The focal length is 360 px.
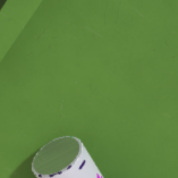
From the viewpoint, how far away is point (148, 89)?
12.4cm

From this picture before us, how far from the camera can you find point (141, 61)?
0.119m

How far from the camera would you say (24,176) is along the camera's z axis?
0.417 feet

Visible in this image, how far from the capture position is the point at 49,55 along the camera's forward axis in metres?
0.111

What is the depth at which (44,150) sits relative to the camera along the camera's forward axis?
0.120 meters
